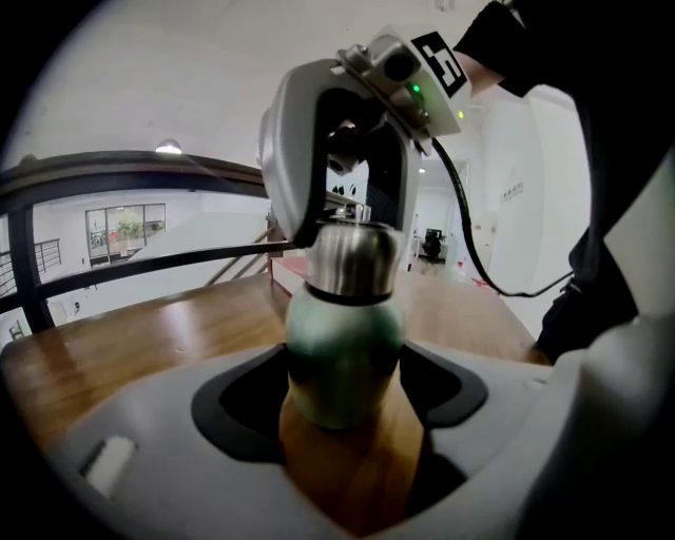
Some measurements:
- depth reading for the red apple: Not in frame.
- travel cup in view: Yep.
